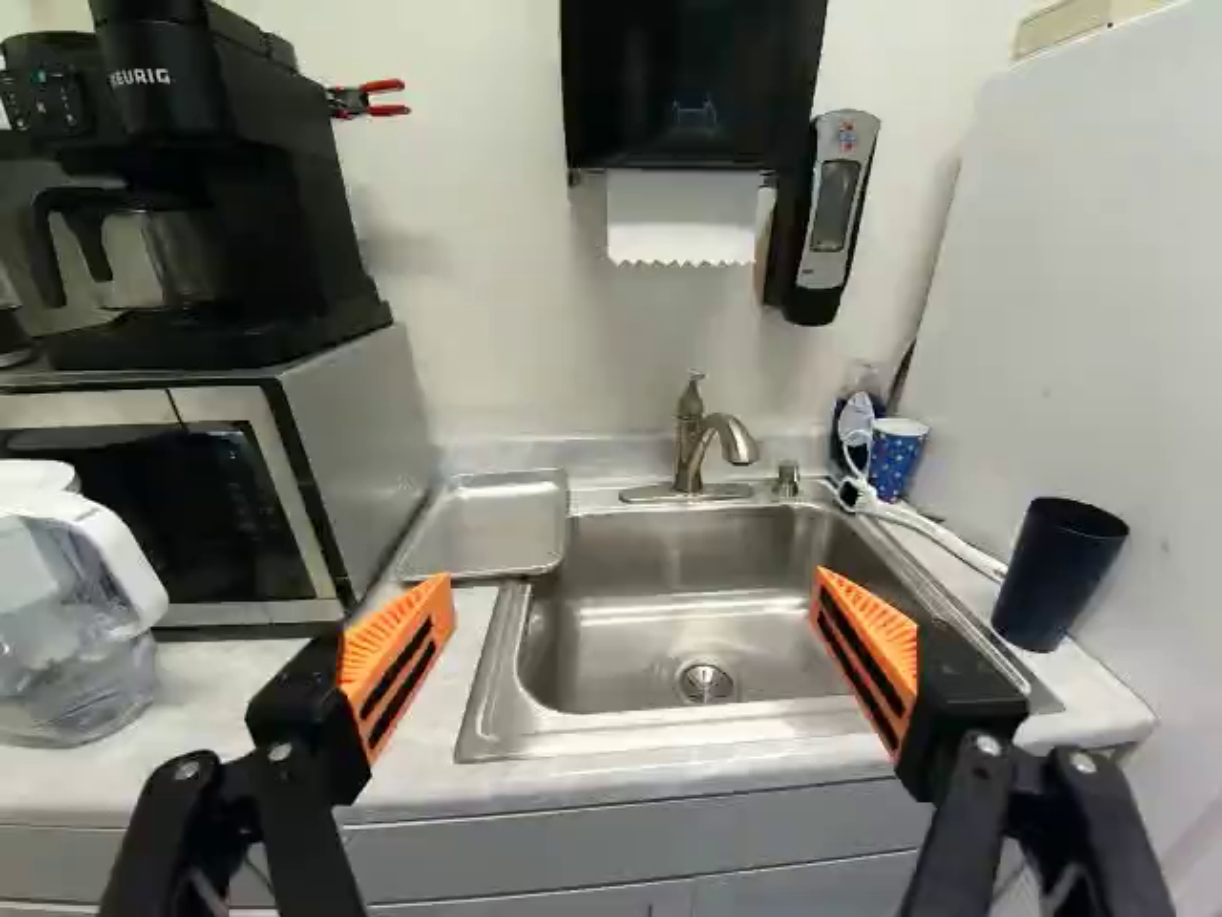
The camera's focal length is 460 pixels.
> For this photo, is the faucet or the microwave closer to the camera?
Pretty sure it's the microwave.
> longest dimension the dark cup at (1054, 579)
180 millimeters, roughly.
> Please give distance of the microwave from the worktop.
Looks like 645 millimeters.
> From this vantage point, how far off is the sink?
The sink sits about 468 millimeters away.
